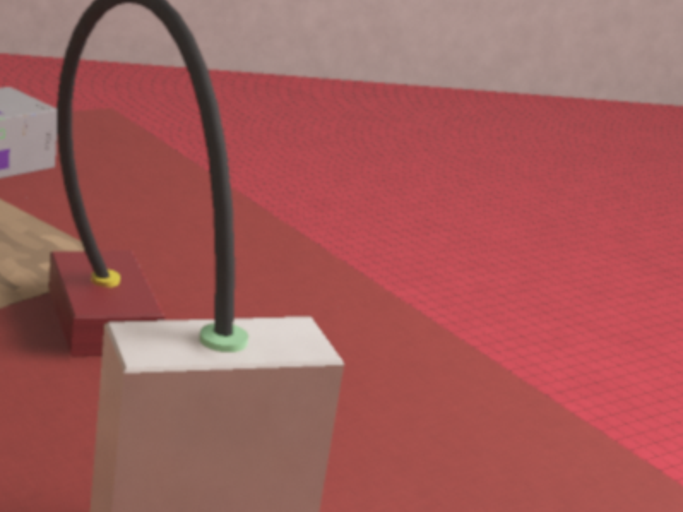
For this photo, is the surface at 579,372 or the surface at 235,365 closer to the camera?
The surface at 235,365 is closest.
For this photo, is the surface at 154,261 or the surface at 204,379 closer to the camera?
The surface at 204,379 is closest.
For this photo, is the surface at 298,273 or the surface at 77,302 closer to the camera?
The surface at 77,302 is closest.
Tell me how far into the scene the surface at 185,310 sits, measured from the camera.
Maybe 110.9 cm.
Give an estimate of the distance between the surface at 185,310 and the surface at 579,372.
I get 172.4 cm.
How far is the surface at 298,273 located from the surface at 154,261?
Around 14.0 cm.
